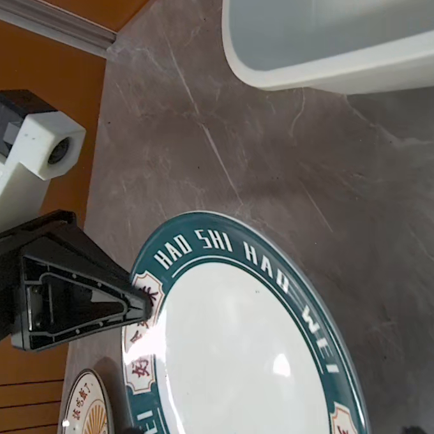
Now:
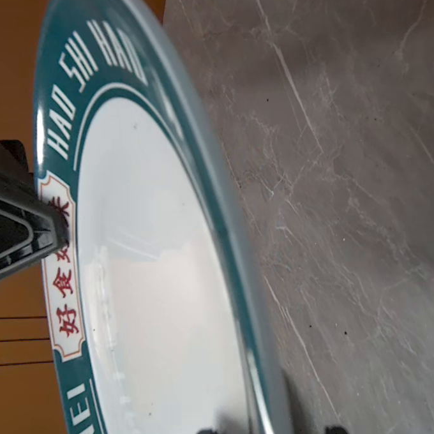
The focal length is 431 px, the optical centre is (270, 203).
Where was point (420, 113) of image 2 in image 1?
[305, 172]
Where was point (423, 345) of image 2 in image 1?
hidden
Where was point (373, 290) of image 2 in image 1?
hidden
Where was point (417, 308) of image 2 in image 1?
hidden
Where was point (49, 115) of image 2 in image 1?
moved
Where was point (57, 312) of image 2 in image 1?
moved
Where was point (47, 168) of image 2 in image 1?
moved
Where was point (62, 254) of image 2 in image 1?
moved
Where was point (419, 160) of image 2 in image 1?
[306, 204]
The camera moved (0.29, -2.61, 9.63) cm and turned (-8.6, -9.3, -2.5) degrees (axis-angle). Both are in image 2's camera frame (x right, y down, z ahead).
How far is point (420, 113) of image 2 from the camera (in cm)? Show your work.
In image 1: (305, 172)
Lens distortion: small, but non-square pixels can throw off triangulation
Estimated depth ≈ 23.8 cm
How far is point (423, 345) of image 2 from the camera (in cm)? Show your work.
In image 1: hidden, so can't triangulate
Estimated depth ≈ 22.2 cm
